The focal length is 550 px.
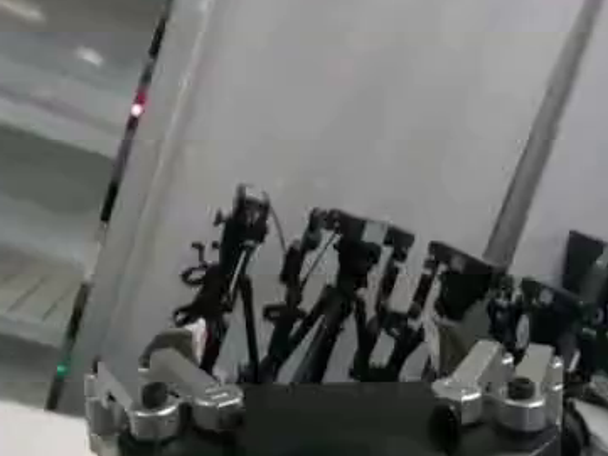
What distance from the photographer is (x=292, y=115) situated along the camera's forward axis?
1530 millimetres

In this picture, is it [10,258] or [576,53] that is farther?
[576,53]

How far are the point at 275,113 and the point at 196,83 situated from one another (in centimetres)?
22.7

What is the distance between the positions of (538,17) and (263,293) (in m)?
1.153

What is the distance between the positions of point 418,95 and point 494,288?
25.03 inches

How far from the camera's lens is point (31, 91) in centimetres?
123.7

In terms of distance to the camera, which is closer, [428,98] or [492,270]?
[492,270]

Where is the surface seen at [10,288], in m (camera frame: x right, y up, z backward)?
(-0.594, -0.122, -1.113)

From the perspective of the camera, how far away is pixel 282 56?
1.491 metres

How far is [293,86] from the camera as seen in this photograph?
1515 millimetres

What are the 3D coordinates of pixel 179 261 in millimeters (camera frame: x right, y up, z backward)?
(-342, -91, -1513)

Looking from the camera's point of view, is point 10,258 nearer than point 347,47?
Yes

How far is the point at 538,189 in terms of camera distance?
175.1 cm

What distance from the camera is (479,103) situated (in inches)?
64.82

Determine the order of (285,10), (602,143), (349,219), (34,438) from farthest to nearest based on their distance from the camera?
(602,143) → (285,10) → (349,219) → (34,438)

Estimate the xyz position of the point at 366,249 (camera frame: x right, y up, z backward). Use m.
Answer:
(0.141, -0.049, -1.254)

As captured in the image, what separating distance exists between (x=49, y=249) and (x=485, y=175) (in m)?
1.256

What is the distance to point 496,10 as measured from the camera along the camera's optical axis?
5.236ft

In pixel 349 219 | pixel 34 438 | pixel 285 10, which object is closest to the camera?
pixel 34 438

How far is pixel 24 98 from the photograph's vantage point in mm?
1235

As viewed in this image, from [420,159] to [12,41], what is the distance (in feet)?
3.650

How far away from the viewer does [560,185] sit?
1767 mm

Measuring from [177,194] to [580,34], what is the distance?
1303 mm
